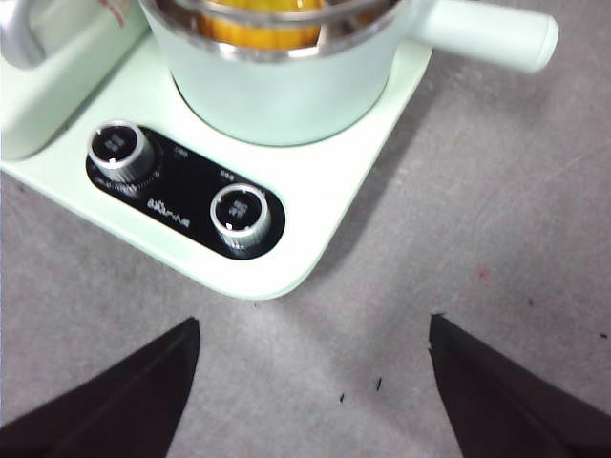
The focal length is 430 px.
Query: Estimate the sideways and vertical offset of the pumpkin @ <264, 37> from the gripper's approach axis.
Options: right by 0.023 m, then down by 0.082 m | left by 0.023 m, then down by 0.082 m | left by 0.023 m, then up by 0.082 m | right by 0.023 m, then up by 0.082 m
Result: left by 0.023 m, then up by 0.082 m
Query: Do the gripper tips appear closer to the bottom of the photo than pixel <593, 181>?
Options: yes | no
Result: yes
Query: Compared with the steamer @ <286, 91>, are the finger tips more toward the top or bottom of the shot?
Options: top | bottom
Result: bottom
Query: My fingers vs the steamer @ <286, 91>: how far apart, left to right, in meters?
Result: Left by 0.014 m.
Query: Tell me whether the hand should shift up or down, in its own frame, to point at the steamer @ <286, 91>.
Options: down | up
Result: up
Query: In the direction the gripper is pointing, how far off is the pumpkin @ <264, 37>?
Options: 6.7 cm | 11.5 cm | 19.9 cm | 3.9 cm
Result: 11.5 cm
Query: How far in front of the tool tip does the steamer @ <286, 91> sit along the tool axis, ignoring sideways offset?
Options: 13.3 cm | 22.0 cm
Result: 13.3 cm
